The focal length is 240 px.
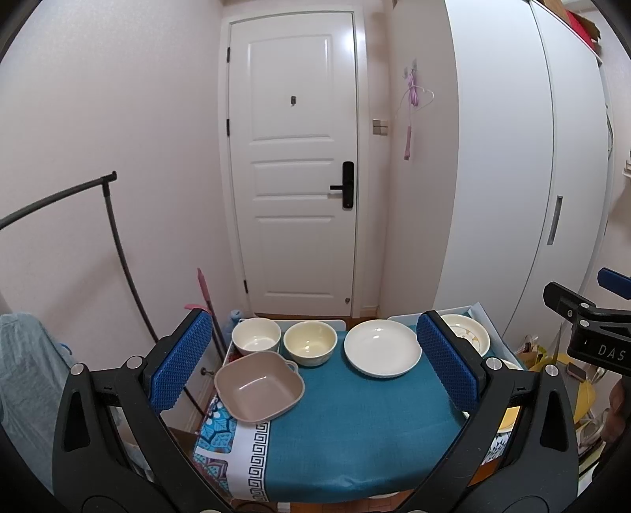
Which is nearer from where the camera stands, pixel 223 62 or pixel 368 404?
pixel 368 404

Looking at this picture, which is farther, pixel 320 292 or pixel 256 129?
pixel 320 292

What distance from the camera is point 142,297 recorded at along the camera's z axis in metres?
0.667

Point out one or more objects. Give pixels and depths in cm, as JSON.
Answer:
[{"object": "black lever handle", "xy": [348, 187], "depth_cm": 134.5}, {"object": "pale yellow rounded ceramic bowl", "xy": [310, 342], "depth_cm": 56.7}, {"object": "cream straight-sided ceramic bowl", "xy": [256, 336], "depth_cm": 57.4}]

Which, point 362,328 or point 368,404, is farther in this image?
point 362,328

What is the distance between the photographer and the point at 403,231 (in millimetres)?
1140

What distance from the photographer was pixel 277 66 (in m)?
1.040

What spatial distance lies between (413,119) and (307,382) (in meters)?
1.072

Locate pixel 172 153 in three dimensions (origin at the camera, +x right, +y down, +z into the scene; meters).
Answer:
(-0.581, -0.408, 0.795)

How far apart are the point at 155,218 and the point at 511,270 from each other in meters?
1.371

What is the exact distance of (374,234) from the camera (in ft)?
4.858

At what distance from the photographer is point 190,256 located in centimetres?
100.8

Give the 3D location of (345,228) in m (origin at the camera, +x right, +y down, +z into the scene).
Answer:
(0.187, -0.151, 1.454)

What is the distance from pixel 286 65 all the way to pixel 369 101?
512 mm

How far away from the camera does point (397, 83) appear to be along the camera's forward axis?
98.9cm

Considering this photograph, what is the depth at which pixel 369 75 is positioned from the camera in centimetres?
108.2

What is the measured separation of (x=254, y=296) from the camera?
5.378 feet

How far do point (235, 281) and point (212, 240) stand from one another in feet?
1.394
